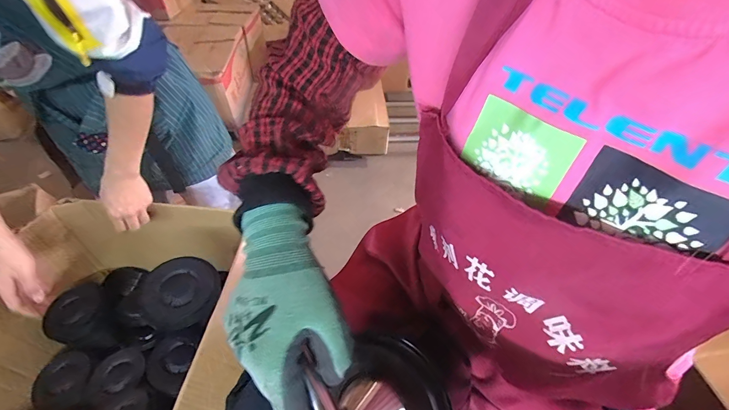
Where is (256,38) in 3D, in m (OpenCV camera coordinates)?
(-0.743, -1.150, 2.325)

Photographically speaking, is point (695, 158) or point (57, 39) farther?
point (57, 39)

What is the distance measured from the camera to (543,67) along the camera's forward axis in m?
0.189

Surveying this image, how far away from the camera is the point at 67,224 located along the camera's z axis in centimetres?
78.7

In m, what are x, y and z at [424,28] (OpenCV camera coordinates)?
(0.043, -0.128, 0.243)

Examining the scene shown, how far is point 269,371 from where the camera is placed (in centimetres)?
22.1

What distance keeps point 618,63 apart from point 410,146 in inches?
66.22

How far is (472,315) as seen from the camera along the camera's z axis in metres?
0.317

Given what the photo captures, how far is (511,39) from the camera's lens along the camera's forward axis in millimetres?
196

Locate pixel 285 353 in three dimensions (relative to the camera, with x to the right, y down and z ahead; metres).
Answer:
(-0.052, 0.098, 0.223)

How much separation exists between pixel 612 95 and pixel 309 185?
0.210m

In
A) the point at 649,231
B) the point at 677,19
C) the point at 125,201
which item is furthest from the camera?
the point at 125,201

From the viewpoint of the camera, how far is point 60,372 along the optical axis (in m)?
0.742

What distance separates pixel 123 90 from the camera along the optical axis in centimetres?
54.1

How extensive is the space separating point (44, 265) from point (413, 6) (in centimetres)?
95.6

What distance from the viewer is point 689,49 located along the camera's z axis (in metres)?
0.141

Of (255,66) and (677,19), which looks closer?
(677,19)

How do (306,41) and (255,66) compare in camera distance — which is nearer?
(306,41)

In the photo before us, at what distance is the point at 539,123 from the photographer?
7.60 inches

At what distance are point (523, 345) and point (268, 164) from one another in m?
0.254

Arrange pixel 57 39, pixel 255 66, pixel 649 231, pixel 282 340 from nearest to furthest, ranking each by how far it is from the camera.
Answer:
pixel 649 231, pixel 282 340, pixel 57 39, pixel 255 66

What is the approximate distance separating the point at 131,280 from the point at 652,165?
1056mm

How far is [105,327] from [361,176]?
1293 mm
